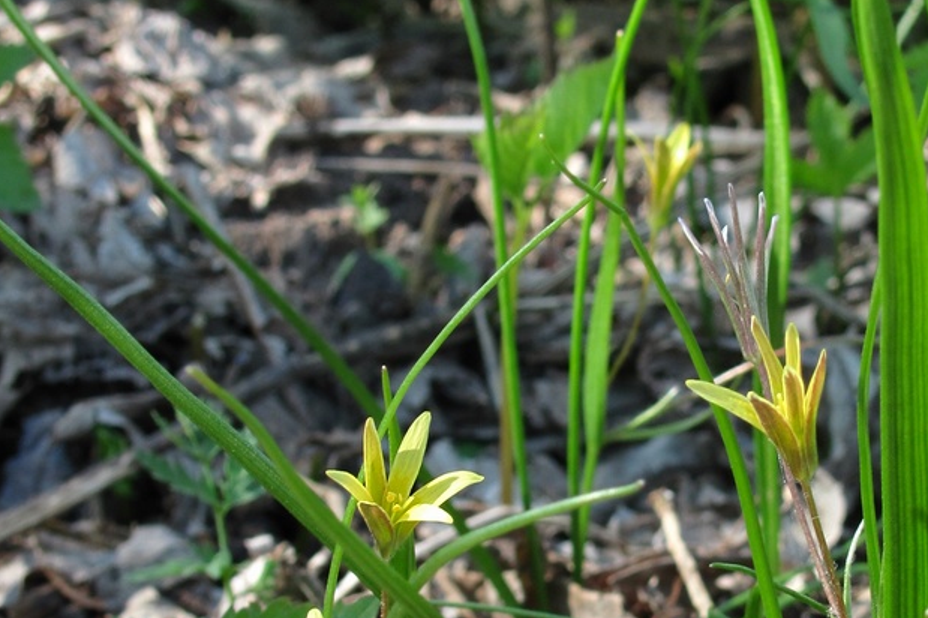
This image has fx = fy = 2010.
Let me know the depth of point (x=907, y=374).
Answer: 24.2 centimetres.
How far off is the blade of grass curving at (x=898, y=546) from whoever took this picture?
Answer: 25.1 centimetres.
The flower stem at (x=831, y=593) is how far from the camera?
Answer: 25.7 centimetres.
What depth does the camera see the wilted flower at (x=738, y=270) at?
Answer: 25.2 centimetres.
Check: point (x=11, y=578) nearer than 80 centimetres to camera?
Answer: Yep.
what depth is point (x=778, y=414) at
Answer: 24.6 centimetres.
